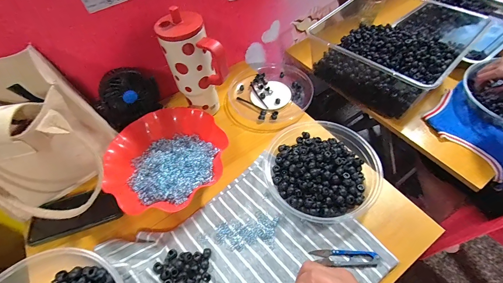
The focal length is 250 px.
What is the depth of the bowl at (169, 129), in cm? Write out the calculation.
Edge pixels: (102, 160), (222, 160)
Actual size ≈ 23.3 cm
Size in the image = 222 − 102 = 120 px
Depth = focal length × actual size ÷ size in the image = 250 × 23.3 ÷ 120 = 48.5 cm
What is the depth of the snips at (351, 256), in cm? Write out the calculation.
Edge pixels: (308, 253), (380, 257)
Actual size ≈ 11.2 cm
Size in the image = √((380 − 308)² + (257 − 253)²) = 72 px
Depth = focal length × actual size ÷ size in the image = 250 × 11.2 ÷ 72 = 38.9 cm
